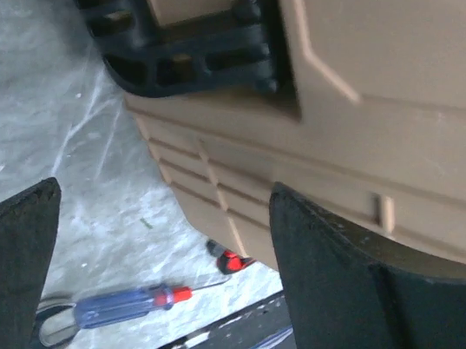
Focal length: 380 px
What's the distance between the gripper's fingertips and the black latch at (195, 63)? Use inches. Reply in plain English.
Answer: Estimated at 2.0 in.
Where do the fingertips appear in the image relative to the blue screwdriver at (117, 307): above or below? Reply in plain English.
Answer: In the image, the fingertips are above the blue screwdriver at (117, 307).
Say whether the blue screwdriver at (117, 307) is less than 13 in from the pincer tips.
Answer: Yes
